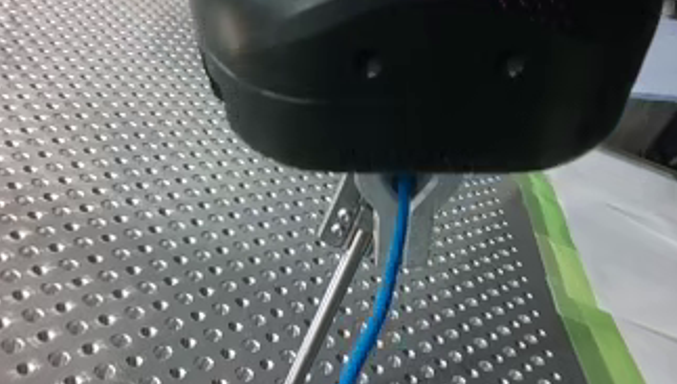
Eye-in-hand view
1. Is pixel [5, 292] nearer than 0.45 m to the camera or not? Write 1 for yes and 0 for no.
1
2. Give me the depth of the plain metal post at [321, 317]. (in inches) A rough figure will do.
10 in.
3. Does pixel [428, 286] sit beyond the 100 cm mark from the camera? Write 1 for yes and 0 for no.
0
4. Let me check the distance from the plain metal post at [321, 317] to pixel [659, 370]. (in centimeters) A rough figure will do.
Roughly 31 cm.
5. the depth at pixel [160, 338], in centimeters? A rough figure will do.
Somewhere near 31 cm.
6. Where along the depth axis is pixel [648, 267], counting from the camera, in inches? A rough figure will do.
Roughly 24 in.
